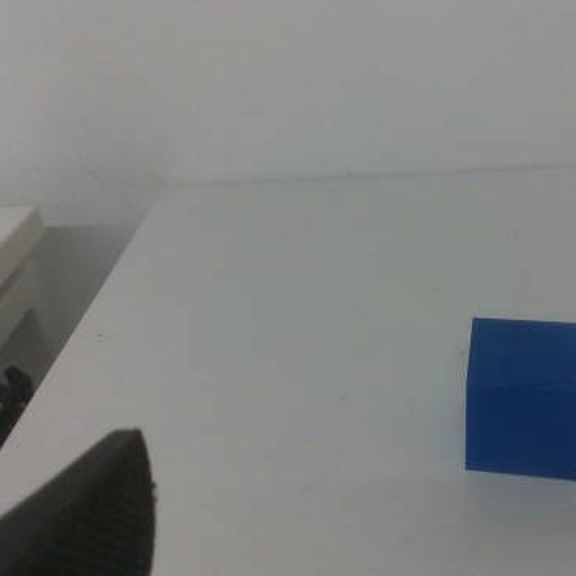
So is the blue cube left of the fingers, or right of them?
Answer: right
